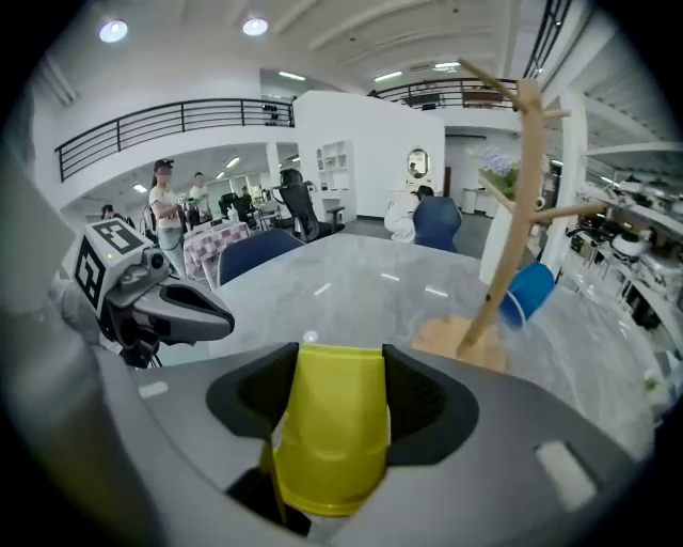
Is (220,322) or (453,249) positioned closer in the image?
(220,322)

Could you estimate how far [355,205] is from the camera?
394.4 cm

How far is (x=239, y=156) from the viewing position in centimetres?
399.5

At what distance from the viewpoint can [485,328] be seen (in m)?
0.16

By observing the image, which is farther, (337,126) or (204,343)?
(337,126)

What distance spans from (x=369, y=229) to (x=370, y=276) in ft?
10.01

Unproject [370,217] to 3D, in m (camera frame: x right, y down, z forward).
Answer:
(0.710, -1.203, 3.834)

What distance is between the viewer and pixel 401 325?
0.28 m

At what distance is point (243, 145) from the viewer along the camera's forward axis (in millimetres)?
3434

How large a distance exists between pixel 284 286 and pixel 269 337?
168mm

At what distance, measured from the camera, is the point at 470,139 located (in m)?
3.06

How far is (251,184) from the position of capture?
472.8 centimetres

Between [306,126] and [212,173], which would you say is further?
[212,173]

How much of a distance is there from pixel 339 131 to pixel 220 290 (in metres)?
4.30

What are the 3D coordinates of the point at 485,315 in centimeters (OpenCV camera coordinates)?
(17.3, 5.9, 15.3)

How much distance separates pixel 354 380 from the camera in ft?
0.22

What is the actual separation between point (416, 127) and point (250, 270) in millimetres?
3604
